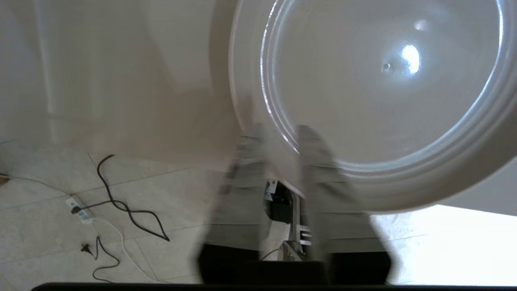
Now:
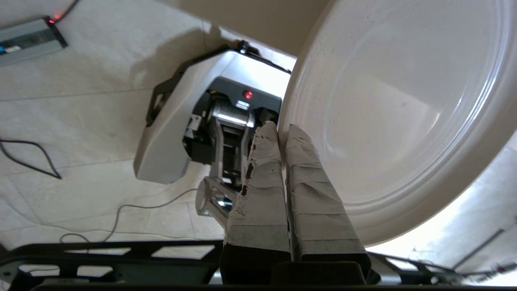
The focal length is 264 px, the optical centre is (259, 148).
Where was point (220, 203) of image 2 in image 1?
hidden
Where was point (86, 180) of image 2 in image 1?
[188, 241]
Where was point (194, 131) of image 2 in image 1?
[272, 194]
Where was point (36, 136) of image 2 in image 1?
[152, 206]
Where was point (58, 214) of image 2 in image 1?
[168, 272]
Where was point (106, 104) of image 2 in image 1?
[200, 175]
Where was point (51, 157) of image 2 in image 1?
[161, 222]
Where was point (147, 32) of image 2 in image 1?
hidden
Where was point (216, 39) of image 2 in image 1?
hidden
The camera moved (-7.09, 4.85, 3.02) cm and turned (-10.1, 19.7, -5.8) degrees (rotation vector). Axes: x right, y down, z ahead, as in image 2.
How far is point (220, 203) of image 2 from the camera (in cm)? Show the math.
Match in image 1: hidden, so can't triangulate
Depth by eye: about 73.2 cm
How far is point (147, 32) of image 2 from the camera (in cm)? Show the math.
Match in image 1: hidden, so can't triangulate
Depth by eye: about 93.6 cm
